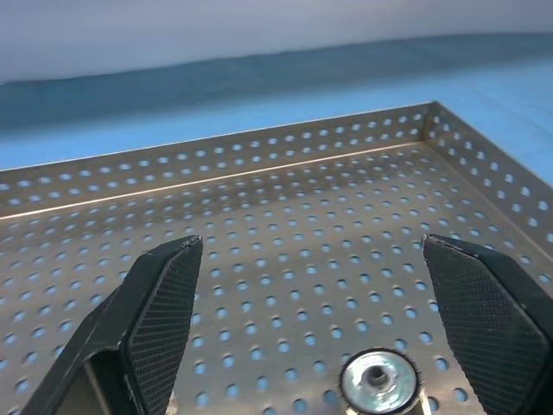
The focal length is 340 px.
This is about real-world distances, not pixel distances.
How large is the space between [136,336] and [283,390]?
14.5 cm

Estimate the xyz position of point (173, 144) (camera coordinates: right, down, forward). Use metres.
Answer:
(-0.086, -0.055, 0.303)

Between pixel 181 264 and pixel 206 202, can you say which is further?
pixel 206 202

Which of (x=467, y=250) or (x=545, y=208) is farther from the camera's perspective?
(x=545, y=208)

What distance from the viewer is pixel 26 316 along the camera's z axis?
22.6 cm

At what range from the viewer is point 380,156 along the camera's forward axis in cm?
33.3

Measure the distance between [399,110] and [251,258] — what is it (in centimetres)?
20.8

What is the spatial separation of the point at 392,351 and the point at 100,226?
0.778ft

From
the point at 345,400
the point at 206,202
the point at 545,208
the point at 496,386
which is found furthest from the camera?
the point at 206,202

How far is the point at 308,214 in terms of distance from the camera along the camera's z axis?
28.0 centimetres

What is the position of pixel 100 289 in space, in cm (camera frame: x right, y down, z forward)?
(-11.8, 5.7, 23.7)

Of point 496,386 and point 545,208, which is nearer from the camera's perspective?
point 496,386

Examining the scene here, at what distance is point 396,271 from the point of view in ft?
0.77

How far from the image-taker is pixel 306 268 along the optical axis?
0.24 metres

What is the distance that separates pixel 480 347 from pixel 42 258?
0.953ft

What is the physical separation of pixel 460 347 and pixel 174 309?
0.07 m

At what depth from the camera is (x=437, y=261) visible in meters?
0.10

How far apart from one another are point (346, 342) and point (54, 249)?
0.23 m

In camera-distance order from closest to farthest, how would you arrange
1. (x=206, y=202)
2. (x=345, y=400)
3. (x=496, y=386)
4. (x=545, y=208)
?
(x=496, y=386)
(x=345, y=400)
(x=545, y=208)
(x=206, y=202)

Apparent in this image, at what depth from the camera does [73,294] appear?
235mm

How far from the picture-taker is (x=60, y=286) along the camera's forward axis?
241mm

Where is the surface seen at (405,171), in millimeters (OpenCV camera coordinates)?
(124, -33, 315)

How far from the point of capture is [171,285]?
77 mm
